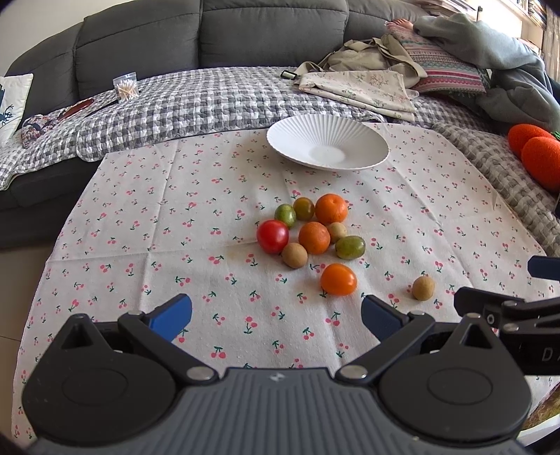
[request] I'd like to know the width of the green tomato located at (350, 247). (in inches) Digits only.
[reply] 1.3
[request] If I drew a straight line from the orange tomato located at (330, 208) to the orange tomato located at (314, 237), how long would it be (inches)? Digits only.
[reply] 2.0
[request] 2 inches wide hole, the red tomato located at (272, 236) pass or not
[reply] Yes
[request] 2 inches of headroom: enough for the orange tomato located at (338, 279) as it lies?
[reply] Yes
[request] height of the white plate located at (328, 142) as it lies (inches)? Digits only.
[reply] 1.3
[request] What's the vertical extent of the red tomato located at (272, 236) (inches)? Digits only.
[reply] 1.1
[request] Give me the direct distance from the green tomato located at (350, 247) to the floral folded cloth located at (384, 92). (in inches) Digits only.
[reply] 21.9
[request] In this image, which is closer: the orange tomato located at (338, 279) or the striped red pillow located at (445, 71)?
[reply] orange tomato
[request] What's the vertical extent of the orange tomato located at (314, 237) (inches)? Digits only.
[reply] 1.1
